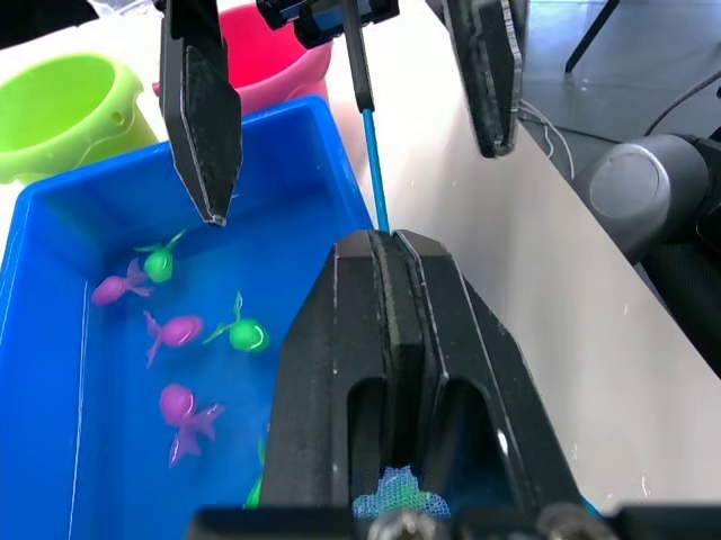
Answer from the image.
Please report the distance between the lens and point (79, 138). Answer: Roughly 0.26 m from the viewpoint.
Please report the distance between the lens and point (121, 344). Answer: Roughly 0.25 m from the viewpoint.
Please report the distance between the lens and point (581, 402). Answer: Roughly 0.22 m from the viewpoint.
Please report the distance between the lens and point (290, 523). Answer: Roughly 0.05 m from the viewpoint.
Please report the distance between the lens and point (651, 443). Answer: Roughly 0.20 m from the viewpoint.
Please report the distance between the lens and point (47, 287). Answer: Roughly 0.24 m from the viewpoint.
